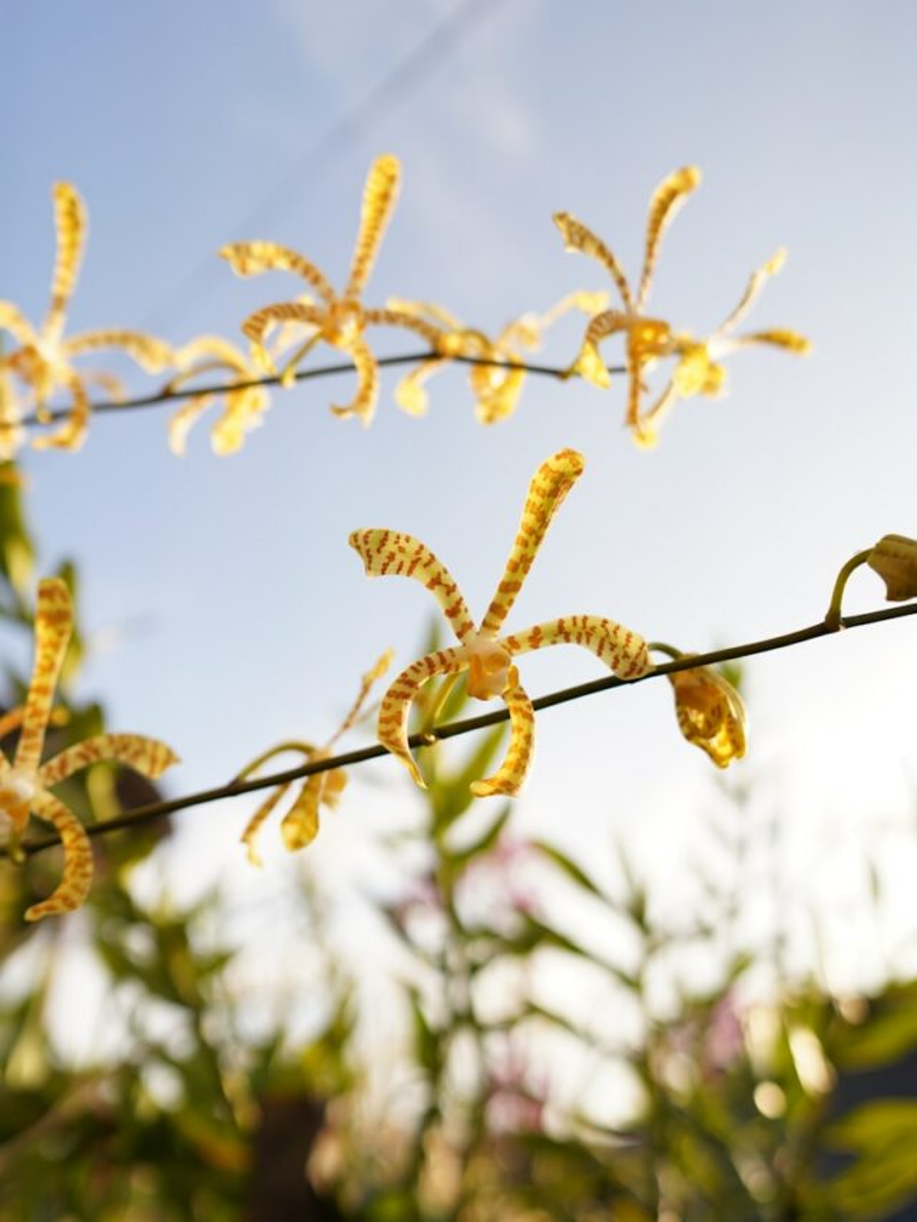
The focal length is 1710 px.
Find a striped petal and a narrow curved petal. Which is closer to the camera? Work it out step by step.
Striped petal: at (45, 668), depth ≈ 39.2 cm
Narrow curved petal: at (532, 530), depth ≈ 34.7 cm
Compare the depths: 34.7 < 39.2
Answer: narrow curved petal
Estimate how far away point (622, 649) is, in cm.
32.9
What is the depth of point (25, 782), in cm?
38.3
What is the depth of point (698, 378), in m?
0.45
